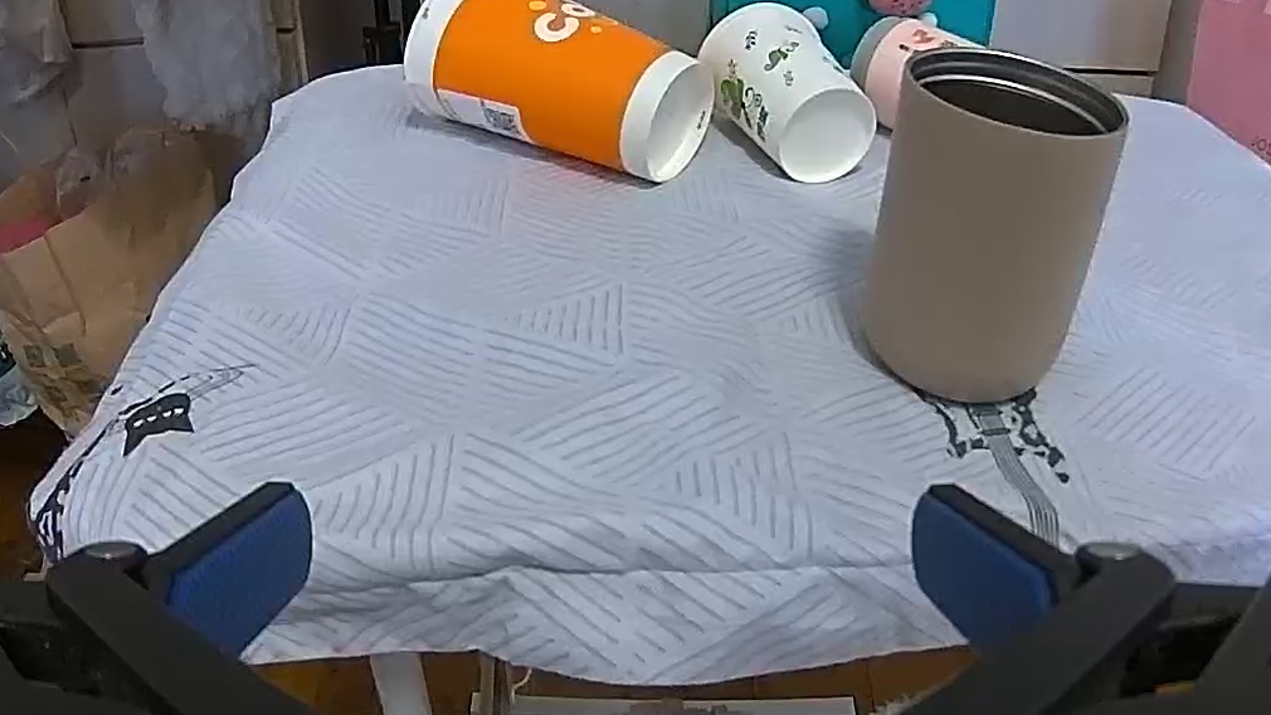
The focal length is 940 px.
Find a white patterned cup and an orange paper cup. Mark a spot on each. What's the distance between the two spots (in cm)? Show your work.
White patterned cup: pixel (784, 86), depth ≈ 42.9 cm
Orange paper cup: pixel (553, 76), depth ≈ 42.5 cm
Gap across the image ≈ 10.8 cm
Depth gap = 42.9 − 42.5 = 0.4 cm
Total distance = √(gap across the image² + depth gap²) = √(10.8² + 0.4²) = 10.8 cm
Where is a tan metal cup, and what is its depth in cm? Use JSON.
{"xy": [992, 225], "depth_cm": 26.6}
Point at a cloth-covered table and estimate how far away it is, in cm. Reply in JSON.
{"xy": [590, 377], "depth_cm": 30.8}
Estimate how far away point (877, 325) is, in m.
0.316
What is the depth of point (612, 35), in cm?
42.6
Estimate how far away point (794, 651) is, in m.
0.240
